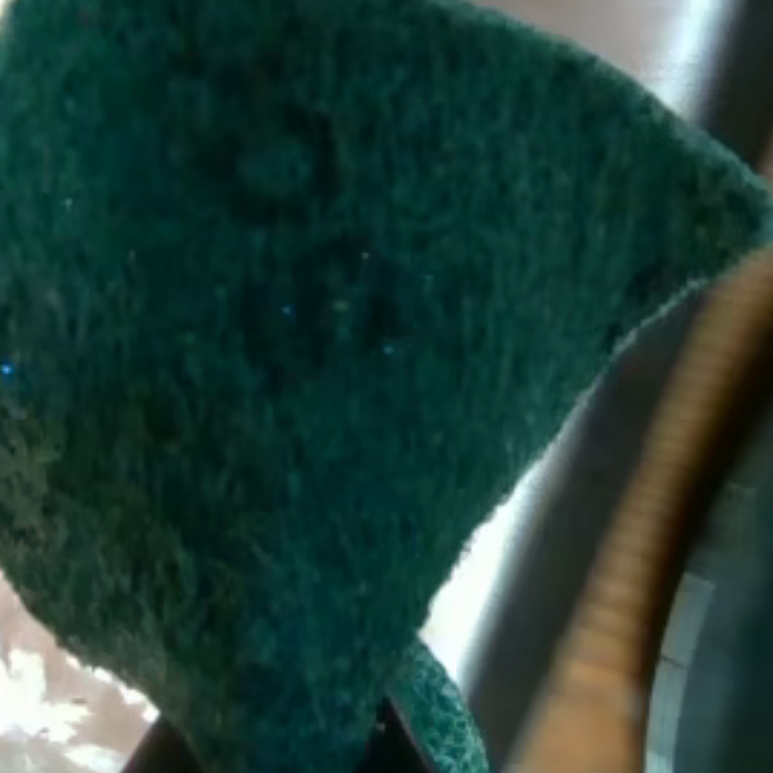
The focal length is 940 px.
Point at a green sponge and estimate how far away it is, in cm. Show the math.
Position in the image: (334, 214)
Endpoints: (27, 604), (469, 5)
Size in the image = √((469 - 27)² + (604 - 5)²) = 744 px
Actual size ≈ 6.0 cm
Distance from the camera = focal length · actual size / size in the image = 940 · 6.0 / 744 = 7.6 cm
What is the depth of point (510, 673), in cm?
24.2
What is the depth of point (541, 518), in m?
0.233
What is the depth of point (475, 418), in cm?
7.3
